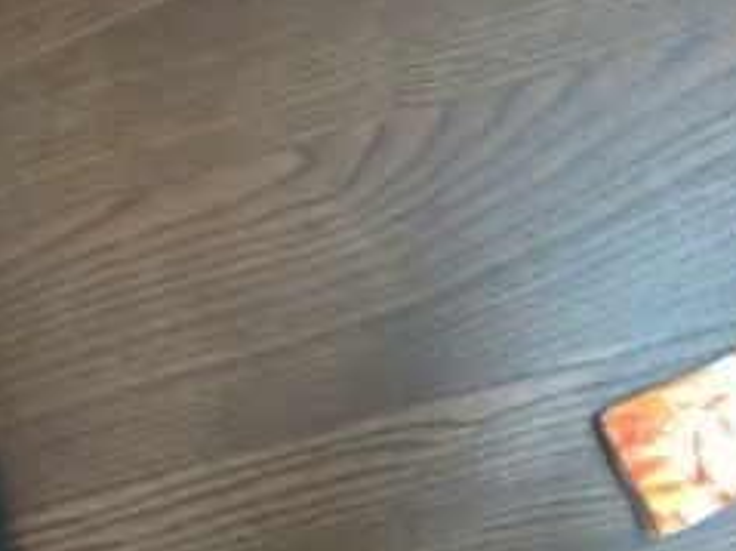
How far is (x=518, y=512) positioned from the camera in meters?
0.407

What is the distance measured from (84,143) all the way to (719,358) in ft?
0.965

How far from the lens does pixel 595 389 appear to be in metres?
0.408

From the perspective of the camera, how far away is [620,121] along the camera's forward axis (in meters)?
0.422

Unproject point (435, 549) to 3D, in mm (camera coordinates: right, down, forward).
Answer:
(29, 112, 411)

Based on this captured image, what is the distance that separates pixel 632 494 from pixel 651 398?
0.150 feet

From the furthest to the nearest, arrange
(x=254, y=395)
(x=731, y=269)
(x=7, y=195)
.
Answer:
1. (x=7, y=195)
2. (x=254, y=395)
3. (x=731, y=269)

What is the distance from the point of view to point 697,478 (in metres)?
0.369

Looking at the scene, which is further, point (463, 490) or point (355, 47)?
point (355, 47)

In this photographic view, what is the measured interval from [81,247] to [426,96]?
6.59 inches

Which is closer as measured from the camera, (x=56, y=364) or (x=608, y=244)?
(x=608, y=244)

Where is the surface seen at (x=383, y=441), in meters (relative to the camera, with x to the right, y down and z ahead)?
(0.007, 0.069, 0.421)

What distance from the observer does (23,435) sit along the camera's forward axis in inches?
17.63

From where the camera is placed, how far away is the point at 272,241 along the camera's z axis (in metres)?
0.441

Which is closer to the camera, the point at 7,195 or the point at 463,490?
the point at 463,490

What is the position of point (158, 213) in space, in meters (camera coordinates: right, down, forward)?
(-0.092, -0.028, 0.452)

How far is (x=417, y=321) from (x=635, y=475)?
0.110 m

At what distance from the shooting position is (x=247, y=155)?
1.472 feet

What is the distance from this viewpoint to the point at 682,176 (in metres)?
0.415

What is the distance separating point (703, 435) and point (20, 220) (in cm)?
31.0

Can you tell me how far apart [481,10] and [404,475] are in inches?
8.06

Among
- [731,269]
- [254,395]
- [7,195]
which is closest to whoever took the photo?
[731,269]

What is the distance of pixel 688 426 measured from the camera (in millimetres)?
373
